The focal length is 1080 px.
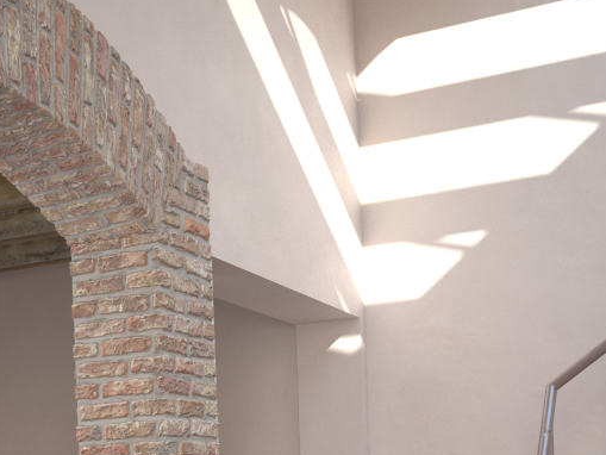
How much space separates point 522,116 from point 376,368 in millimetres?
1499

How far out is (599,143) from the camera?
5.89 m

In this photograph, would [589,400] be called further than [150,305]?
Yes

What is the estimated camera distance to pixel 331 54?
20.2ft

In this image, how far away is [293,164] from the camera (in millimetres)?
5441

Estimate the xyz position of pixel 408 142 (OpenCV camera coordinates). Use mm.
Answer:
(574, -437, 6295)

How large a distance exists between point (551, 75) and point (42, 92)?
3.30m

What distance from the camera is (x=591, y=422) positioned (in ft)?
18.3

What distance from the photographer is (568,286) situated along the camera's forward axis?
5.78 metres

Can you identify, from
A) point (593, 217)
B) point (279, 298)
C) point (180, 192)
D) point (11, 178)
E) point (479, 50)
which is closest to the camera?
point (11, 178)

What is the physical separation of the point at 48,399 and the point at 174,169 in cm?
315

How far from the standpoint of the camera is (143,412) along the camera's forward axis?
3945 millimetres

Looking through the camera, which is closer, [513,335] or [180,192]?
[180,192]

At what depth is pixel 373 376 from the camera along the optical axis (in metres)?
6.08

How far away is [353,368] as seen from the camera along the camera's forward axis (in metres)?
6.04

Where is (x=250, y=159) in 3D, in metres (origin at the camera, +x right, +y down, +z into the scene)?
(-0.23, -0.28, 4.97)

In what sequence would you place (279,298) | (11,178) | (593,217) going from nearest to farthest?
1. (11,178)
2. (279,298)
3. (593,217)

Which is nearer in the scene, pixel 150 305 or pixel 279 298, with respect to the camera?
pixel 150 305

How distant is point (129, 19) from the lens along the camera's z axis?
13.6 ft

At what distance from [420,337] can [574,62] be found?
61.7 inches

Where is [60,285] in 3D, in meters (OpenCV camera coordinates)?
(-1.56, 0.35, 7.02)

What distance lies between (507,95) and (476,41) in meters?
0.35

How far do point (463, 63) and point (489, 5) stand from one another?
0.31 meters
